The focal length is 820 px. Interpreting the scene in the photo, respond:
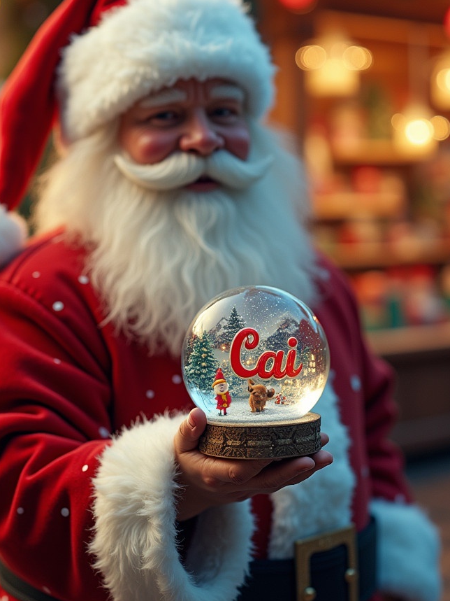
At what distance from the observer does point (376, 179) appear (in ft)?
18.7

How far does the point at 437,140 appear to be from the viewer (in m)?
5.96

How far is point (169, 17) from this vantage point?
167 centimetres

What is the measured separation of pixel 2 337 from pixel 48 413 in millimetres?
181

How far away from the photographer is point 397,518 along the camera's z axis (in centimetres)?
184

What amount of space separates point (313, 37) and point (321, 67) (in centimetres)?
48

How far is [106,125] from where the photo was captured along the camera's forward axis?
1713mm

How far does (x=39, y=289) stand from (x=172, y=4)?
66 cm

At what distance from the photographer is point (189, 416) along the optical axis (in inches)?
44.8

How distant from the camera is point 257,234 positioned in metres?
1.73

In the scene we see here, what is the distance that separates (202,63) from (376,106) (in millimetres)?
4293

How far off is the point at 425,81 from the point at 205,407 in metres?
5.33

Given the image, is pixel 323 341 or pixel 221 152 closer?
pixel 323 341

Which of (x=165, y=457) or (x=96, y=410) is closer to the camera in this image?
(x=165, y=457)

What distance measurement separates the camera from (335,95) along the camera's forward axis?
5683 mm

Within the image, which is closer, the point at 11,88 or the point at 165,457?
the point at 165,457

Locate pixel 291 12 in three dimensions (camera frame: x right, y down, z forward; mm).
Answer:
(400, -1719, 4856)

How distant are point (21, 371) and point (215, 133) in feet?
2.00

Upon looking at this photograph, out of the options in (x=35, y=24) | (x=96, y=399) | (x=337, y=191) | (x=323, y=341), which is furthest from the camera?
(x=337, y=191)

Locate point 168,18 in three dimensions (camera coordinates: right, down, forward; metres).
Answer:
(-0.12, -0.58, 1.68)

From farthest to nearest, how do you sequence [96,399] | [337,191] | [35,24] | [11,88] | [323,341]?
1. [337,191]
2. [35,24]
3. [11,88]
4. [96,399]
5. [323,341]

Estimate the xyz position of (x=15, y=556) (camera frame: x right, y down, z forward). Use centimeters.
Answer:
(-35, 43, 139)

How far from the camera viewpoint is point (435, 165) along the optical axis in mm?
5954
